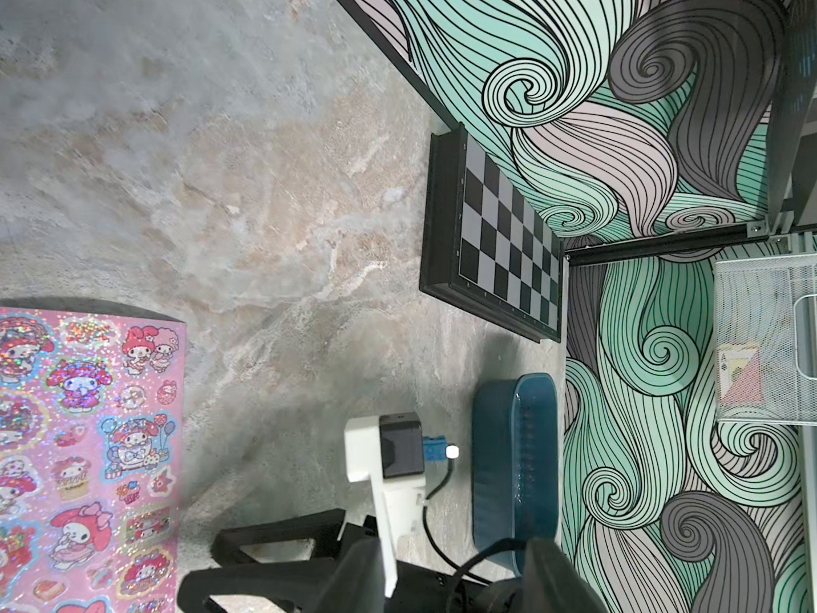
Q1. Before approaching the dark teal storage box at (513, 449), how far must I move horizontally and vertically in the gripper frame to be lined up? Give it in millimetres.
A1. 72 mm right, 237 mm down

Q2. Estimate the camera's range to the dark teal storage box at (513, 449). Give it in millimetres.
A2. 468 mm

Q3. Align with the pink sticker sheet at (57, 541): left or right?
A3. left

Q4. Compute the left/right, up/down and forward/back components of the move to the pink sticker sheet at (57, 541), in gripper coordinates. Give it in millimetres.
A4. 198 mm left, 83 mm down, 65 mm forward

